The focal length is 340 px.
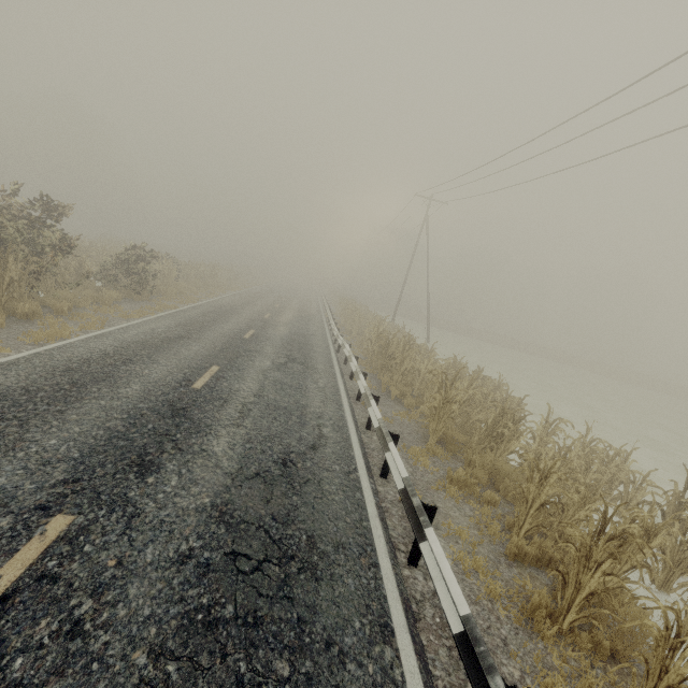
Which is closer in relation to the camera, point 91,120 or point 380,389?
point 380,389

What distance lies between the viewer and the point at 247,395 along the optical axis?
8.02m

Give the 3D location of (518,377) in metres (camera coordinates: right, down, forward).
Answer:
(14.50, 2.81, 28.55)

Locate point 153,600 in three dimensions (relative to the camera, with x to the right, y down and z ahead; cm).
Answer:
(-170, 228, 306)

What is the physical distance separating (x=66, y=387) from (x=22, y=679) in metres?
5.11

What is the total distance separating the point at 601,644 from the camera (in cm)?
402

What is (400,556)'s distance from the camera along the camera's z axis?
15.4ft

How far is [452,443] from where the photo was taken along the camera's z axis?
8562mm

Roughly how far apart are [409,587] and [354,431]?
386 cm

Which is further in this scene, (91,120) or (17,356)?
(91,120)

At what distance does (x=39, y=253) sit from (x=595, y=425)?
26.2 m

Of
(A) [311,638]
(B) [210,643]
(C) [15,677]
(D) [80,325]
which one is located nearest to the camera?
(C) [15,677]

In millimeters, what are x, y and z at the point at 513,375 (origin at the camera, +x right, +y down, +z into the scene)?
(14243, 2668, 28938)

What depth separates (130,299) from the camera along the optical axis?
52.5 ft

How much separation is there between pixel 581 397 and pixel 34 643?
3253 centimetres

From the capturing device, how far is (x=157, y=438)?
213 inches

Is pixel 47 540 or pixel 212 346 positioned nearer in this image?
pixel 47 540

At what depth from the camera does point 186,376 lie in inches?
319

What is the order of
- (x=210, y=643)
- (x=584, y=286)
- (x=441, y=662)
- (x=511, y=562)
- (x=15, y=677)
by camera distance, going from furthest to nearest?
(x=584, y=286) > (x=511, y=562) > (x=441, y=662) > (x=210, y=643) > (x=15, y=677)

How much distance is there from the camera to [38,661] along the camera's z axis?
245cm
